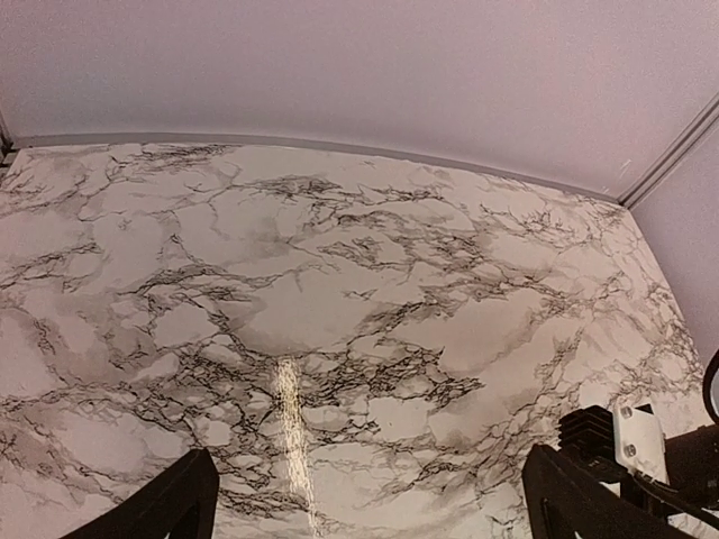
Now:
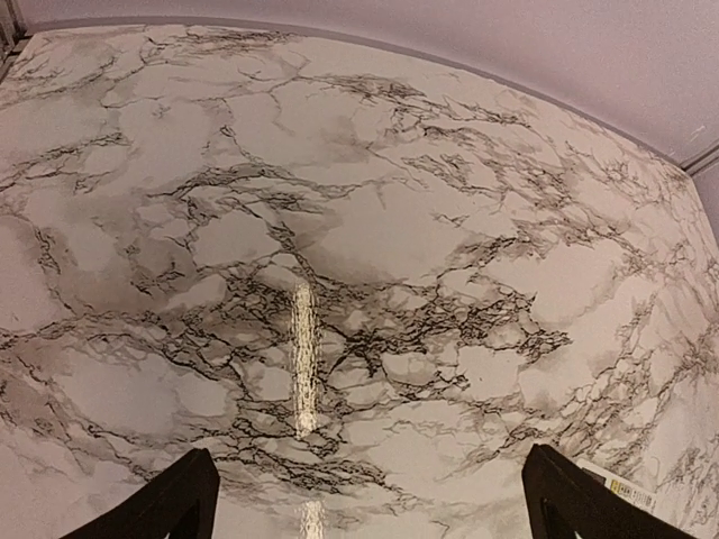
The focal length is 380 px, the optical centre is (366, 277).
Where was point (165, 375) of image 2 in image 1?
[136, 428]
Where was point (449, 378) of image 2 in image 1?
[361, 425]
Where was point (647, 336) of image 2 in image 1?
[573, 370]
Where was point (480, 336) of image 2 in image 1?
[388, 389]
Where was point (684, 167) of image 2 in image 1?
[621, 201]
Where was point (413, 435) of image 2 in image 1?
[332, 471]
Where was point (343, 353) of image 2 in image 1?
[269, 408]
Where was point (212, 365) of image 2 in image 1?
[171, 420]
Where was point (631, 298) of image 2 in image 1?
[552, 338]
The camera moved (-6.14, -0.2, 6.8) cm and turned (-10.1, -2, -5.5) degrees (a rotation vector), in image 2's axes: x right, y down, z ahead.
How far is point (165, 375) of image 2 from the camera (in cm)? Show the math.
In image 1: (136, 428)
Lens distortion: too large to triangulate
Depth by eye ≈ 20.0 cm
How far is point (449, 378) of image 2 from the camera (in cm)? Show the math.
In image 1: (361, 425)
Lens distortion: too large to triangulate
Depth by eye ≈ 25.6 cm
